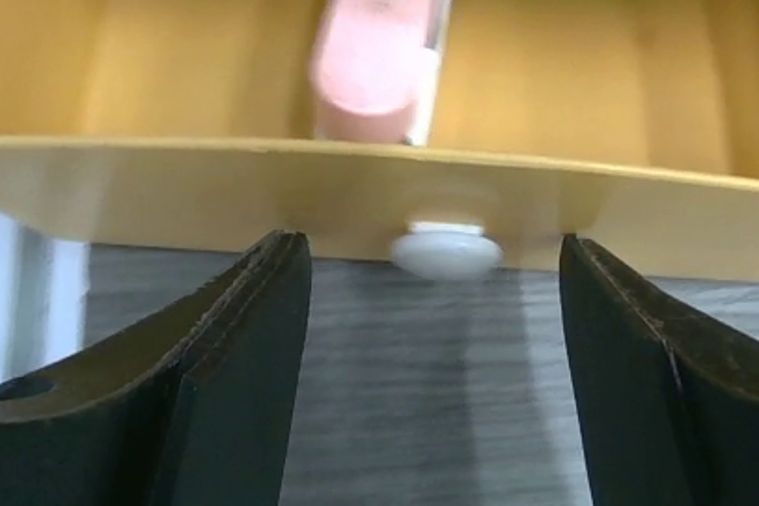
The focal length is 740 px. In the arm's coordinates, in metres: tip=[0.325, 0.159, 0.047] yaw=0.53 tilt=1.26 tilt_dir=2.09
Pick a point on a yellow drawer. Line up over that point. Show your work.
Yellow drawer: at (703, 99)
Where the gripper would land: (434, 254)
Error right in the picture ~ 0.075 m
Error up in the picture ~ 0.052 m
Picture right, in the arm's axes = (cos(yaw), sin(yaw)) = (cos(0.53), sin(0.53)) = (0.863, 0.506)
Picture up, in the arm's axes = (-sin(yaw), cos(yaw)) = (-0.506, 0.863)
Move = error right * picture right + error up * picture up = 0.075 * (0.863, 0.506) + 0.052 * (-0.506, 0.863) = (0.038, 0.083) m
Goal = tip + move = (0.325, 0.159) + (0.038, 0.083) = (0.363, 0.242) m
Length of the move = sqrt(0.038**2 + 0.083**2) = 0.091 m
Lined up to begin with (within 0.02 m)? 0.091 >= 0.02, so no
